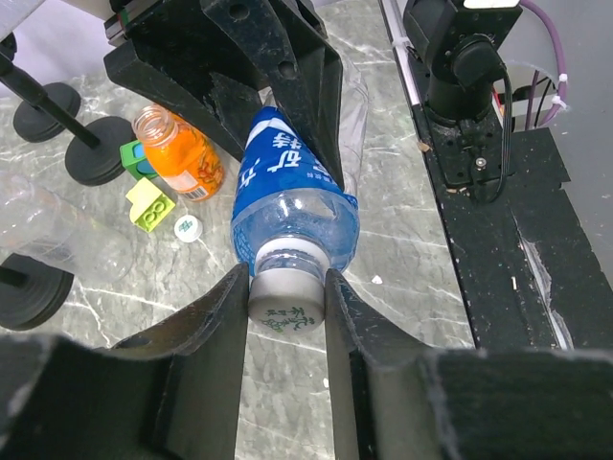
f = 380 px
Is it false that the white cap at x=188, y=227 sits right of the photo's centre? yes
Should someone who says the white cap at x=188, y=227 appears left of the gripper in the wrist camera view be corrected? no
